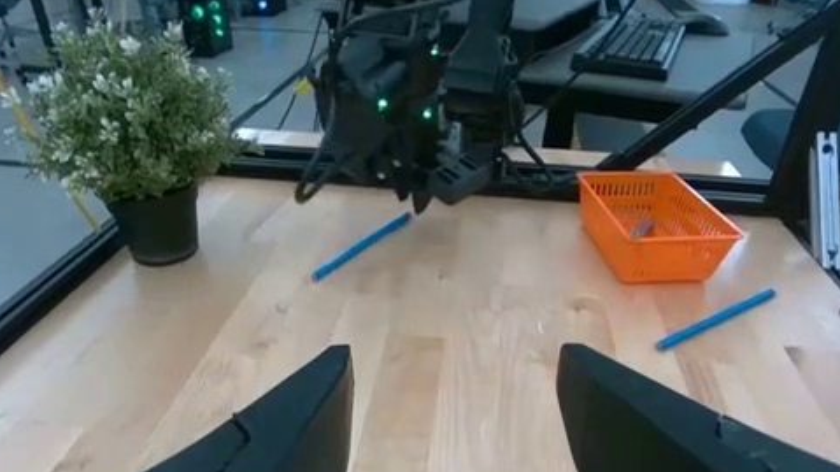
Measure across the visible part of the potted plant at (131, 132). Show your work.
Physical size ≈ 14.0 cm
Endpoints: (79, 192), (192, 65)
Size in the image = √((192 − 79)² + (192 − 65)²) = 170 px
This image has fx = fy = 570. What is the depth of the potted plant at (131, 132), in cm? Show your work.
Distance from the camera = focal length × physical size ÷ size in the image = 570 × 14.0 ÷ 170 = 46.9 cm
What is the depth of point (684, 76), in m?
0.94
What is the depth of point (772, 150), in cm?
167.2
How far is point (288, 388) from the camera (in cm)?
8.5
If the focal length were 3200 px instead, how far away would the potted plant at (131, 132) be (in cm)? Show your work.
Distance from the camera = focal length × physical size ÷ size in the image = 3200 × 14.0 ÷ 170 = 263.5 cm
